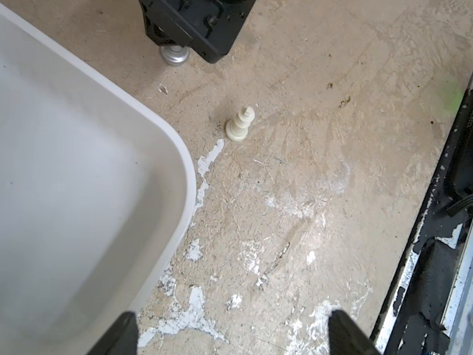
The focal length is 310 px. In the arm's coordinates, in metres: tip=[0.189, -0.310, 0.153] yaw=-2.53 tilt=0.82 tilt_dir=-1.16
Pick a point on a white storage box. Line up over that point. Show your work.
White storage box: at (181, 171)
Where the gripper would land: (196, 294)
Error right in the image: about -0.017 m
Error up in the image: about 0.071 m
Image right, in the arm's axes = (cos(yaw), sin(yaw)) = (cos(-2.53), sin(-2.53)) = (-0.819, -0.574)
Image up, in the arm's axes = (-sin(yaw), cos(yaw)) = (0.574, -0.819)
Move = error right * image right + error up * image up = -0.017 * (-0.819, -0.574) + 0.071 * (0.574, -0.819) = (0.055, -0.048) m
Goal = tip + move = (0.189, -0.310) + (0.055, -0.048) = (0.244, -0.358) m
Length of the move = sqrt(0.055^2 + (-0.048)^2) = 0.073 m
Lined up before moving (within 0.02 m)? 0.073 >= 0.02, so no
